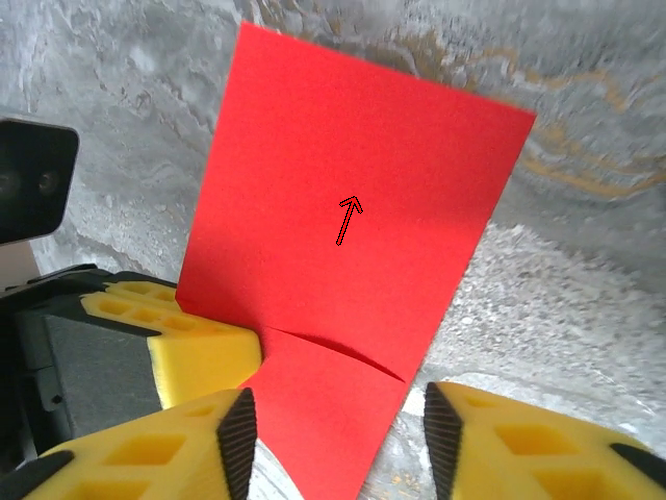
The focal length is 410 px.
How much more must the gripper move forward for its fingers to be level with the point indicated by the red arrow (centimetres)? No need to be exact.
approximately 6 cm

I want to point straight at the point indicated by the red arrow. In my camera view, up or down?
up

